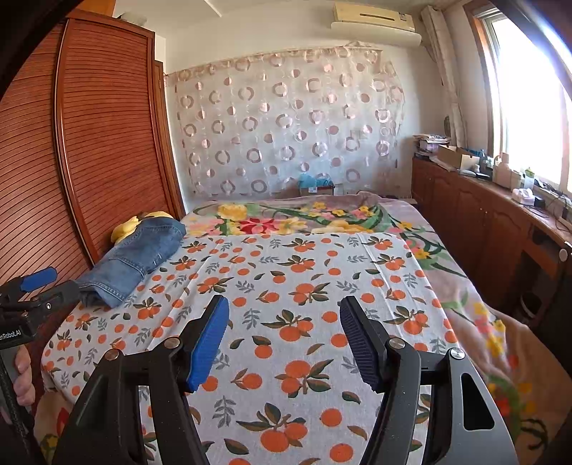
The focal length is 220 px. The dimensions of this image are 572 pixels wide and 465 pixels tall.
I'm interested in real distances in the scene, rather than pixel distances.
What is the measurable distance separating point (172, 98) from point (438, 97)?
264.6 cm

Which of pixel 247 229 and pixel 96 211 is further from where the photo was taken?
pixel 247 229

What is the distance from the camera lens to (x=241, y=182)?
212.2 cm

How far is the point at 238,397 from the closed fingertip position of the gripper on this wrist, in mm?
132

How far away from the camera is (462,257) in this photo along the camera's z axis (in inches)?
45.84

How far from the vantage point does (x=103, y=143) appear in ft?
2.268

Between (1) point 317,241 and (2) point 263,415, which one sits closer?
(2) point 263,415

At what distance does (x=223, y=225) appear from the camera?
3.925 ft

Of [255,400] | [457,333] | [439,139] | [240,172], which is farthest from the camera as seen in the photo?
[240,172]

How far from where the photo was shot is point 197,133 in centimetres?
190.0

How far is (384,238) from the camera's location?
472 millimetres

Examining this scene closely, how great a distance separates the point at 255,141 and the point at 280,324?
1.966m

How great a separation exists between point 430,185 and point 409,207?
0.554 m

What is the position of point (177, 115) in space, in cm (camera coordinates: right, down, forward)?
(-106.8, -129.5, 180.4)

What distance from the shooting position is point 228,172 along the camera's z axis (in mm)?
2085

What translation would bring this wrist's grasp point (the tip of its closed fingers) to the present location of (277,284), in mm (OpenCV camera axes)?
(-12, 28, 233)

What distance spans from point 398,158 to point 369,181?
37.4 centimetres

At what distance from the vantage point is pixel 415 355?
64 mm

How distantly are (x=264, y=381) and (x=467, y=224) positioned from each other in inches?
60.80

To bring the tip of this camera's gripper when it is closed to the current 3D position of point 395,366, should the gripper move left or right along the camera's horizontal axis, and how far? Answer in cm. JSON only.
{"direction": "right", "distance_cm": 3.8}

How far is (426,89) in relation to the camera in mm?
1430

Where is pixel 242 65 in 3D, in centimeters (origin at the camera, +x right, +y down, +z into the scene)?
(-37.7, -163.3, 154.8)

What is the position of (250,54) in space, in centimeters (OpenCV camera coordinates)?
(-31.1, -173.2, 148.7)

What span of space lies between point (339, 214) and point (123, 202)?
1146mm

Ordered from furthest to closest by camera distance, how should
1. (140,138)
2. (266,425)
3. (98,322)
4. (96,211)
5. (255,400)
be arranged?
(140,138), (96,211), (98,322), (255,400), (266,425)

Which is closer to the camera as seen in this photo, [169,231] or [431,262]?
[169,231]

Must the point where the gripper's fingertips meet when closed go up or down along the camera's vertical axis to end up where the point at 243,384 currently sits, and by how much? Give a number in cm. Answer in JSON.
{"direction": "down", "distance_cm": 10.5}
